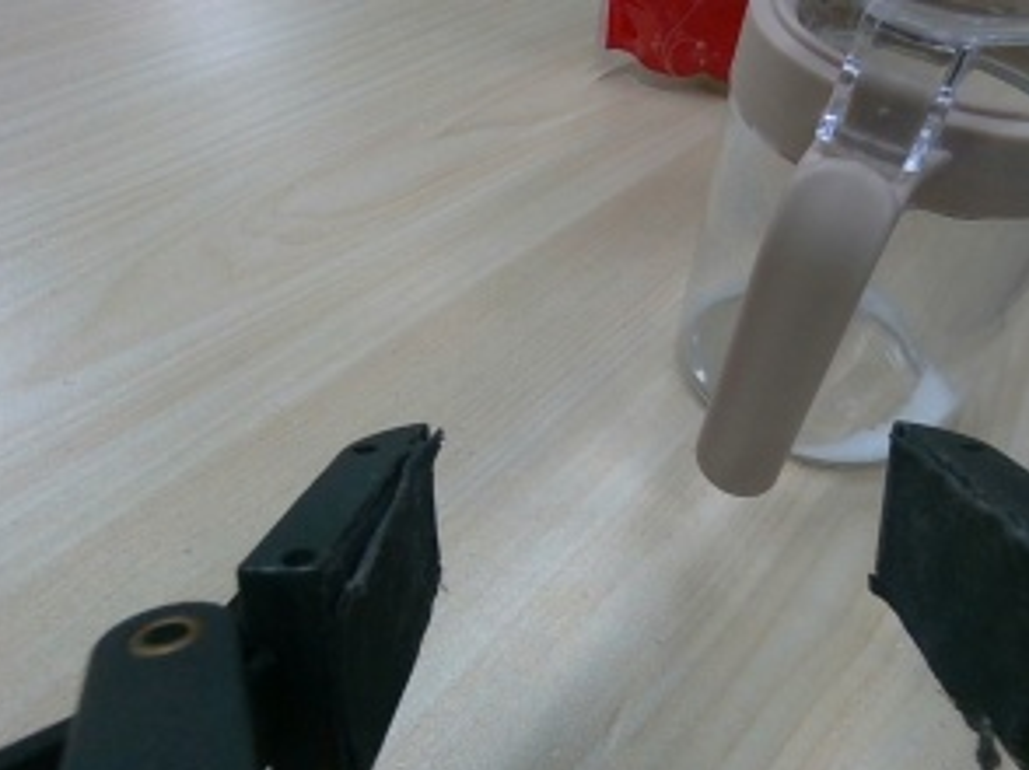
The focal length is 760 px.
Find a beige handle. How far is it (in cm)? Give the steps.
Location: (834, 218)
Endpoints: (745, 304), (833, 345)
Size in pixels = sqrt((833 - 745)**2 + (345 - 304)**2) = 97 px
True size ~ 1.6 cm
Distance = focal length * true size / size in pixels = 760 * 1.6 / 97 = 12.5 cm
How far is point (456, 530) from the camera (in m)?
0.172
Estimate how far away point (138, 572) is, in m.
0.157
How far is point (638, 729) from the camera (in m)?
0.148
